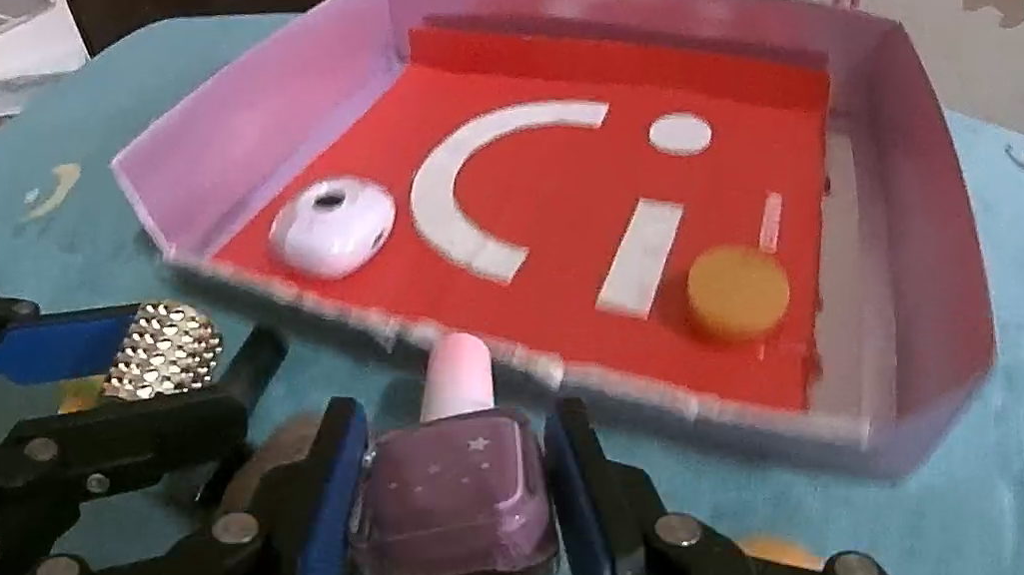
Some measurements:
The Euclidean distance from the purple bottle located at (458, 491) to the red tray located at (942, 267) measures 17.3 centimeters.
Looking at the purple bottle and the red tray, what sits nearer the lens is the purple bottle.
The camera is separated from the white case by 24.0 centimeters.
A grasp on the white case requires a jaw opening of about 5.2 centimeters.
